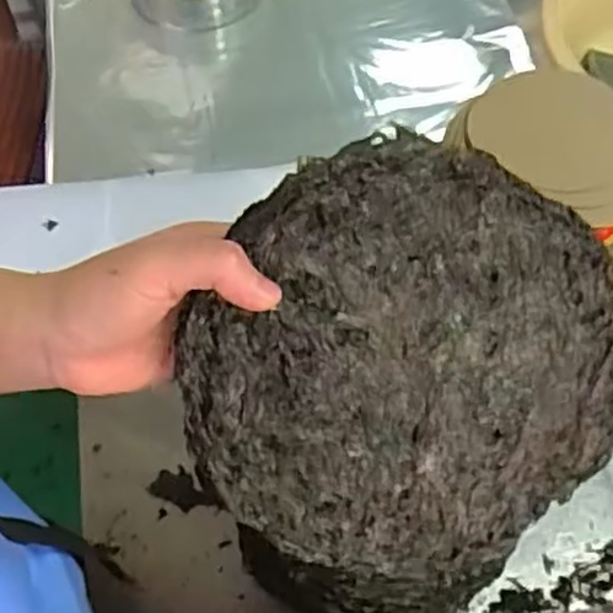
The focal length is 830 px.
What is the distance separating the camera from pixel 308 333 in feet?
1.201

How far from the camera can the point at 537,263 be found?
0.376 metres

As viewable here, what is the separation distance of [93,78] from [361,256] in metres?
0.851

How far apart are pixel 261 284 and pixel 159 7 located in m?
0.803

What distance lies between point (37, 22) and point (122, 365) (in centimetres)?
183.6

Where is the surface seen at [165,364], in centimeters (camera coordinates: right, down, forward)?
(-6.8, 2.8, 39.6)

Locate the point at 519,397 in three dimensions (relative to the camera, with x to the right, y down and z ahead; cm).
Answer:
(9.7, 4.2, 38.6)

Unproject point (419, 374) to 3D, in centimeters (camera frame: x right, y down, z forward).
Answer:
(5.1, 3.0, 37.6)

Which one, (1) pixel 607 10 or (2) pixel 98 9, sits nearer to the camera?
(1) pixel 607 10

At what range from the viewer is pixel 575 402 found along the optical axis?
1.283ft

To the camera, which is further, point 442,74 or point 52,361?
point 442,74

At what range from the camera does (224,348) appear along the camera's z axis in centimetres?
36.1

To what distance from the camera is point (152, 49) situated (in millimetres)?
1085

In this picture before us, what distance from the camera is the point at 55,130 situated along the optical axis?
1044 millimetres

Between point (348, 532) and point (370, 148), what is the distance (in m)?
0.177

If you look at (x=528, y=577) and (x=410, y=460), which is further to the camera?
(x=528, y=577)

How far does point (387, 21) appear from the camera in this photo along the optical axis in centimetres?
109.3

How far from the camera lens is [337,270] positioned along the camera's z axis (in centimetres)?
36.2

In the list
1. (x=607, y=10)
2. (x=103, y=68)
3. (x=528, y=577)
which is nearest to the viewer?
(x=528, y=577)

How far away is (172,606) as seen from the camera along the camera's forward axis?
2.314 feet

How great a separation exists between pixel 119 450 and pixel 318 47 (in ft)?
1.928

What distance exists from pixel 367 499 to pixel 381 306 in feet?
0.299

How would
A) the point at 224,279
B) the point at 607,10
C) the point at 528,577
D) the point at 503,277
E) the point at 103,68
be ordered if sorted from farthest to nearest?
the point at 103,68 > the point at 607,10 > the point at 528,577 > the point at 503,277 > the point at 224,279
